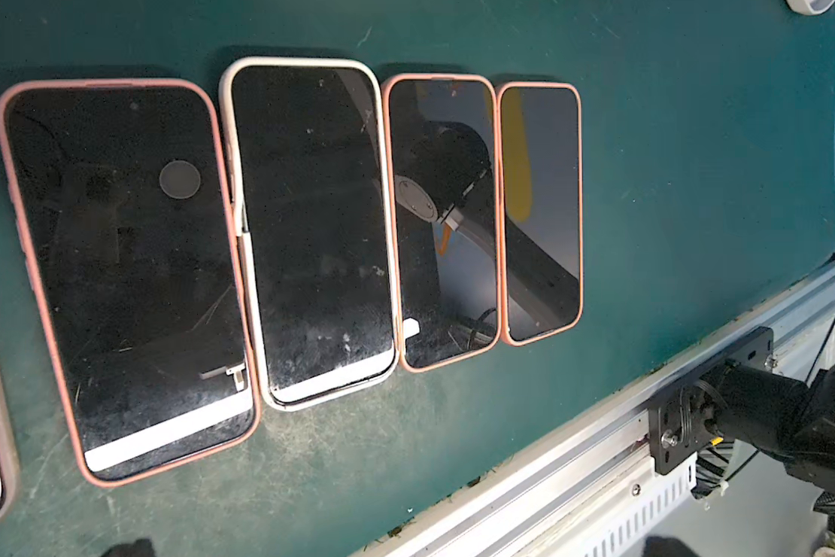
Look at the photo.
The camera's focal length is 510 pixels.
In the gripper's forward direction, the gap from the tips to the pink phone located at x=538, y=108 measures 25.2cm.
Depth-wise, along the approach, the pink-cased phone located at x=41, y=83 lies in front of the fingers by 12.5cm.
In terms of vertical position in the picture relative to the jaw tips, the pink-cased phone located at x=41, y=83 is further up.
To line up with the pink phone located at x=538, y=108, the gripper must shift right.
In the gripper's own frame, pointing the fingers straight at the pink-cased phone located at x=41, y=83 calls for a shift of 12.9cm left and 5.7cm up.
